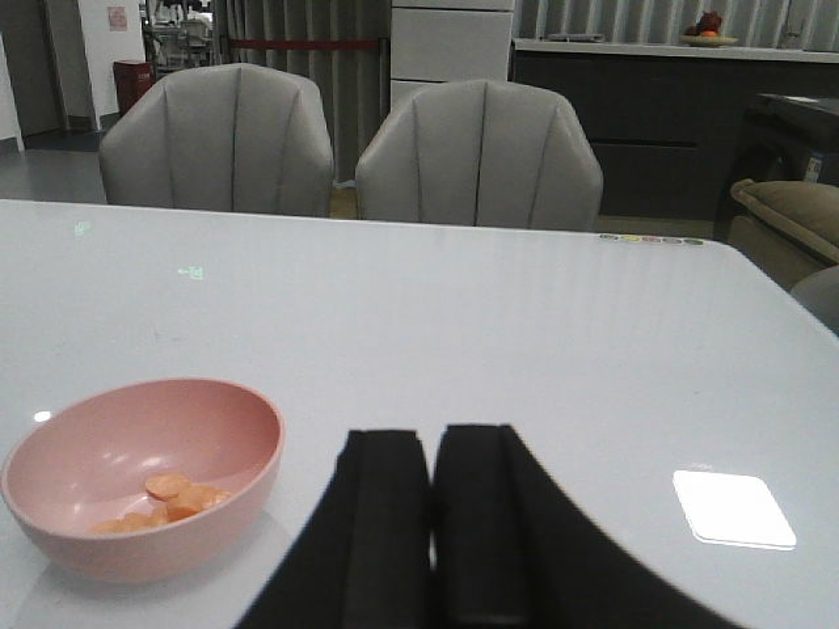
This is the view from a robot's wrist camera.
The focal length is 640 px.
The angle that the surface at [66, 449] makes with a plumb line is 29 degrees.
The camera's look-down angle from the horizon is 25 degrees.
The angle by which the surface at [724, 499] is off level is 0 degrees.
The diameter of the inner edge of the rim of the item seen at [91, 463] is 132 mm.
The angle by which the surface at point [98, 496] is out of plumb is 59 degrees.
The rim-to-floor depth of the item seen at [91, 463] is 48 mm.
